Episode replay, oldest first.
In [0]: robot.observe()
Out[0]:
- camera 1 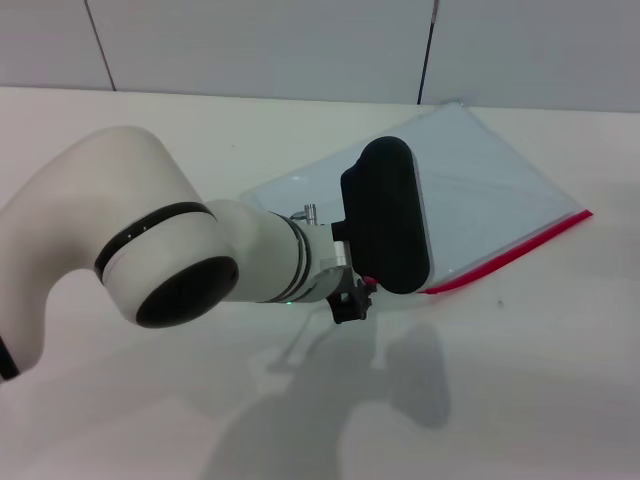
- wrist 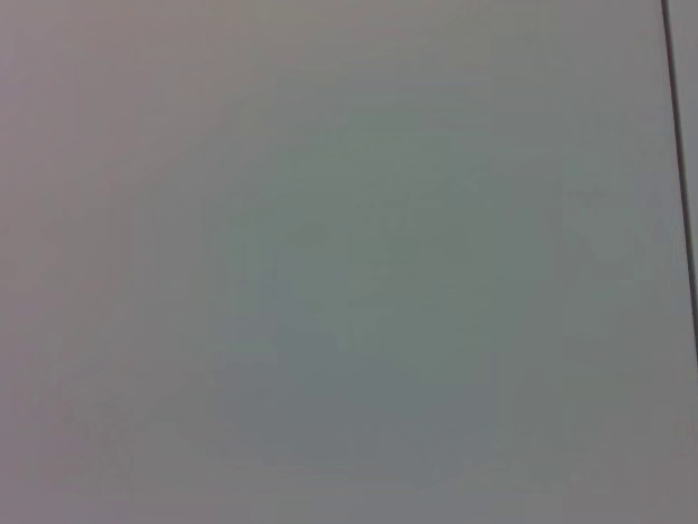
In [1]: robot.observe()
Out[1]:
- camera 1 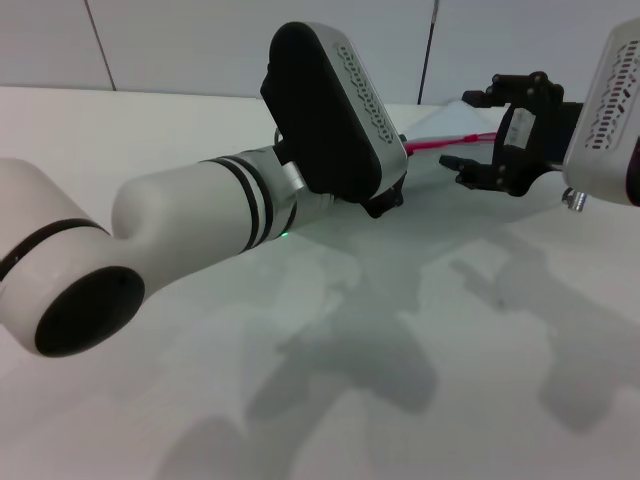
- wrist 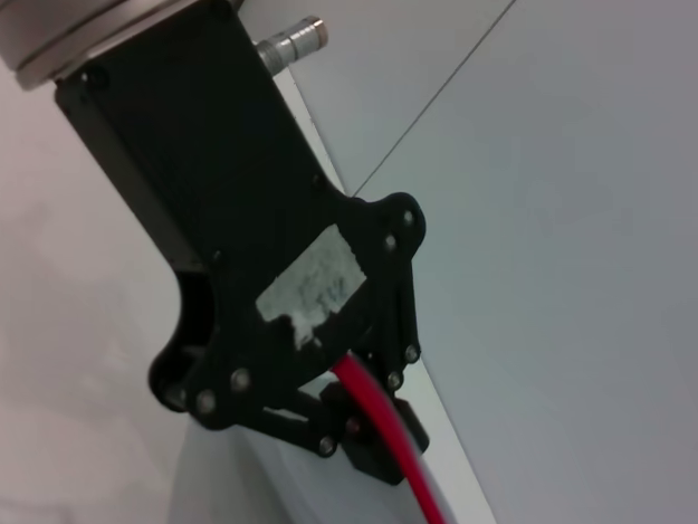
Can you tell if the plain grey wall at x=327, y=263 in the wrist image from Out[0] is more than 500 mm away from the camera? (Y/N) N.
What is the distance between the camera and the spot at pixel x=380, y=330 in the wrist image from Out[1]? Roughly 190 mm.
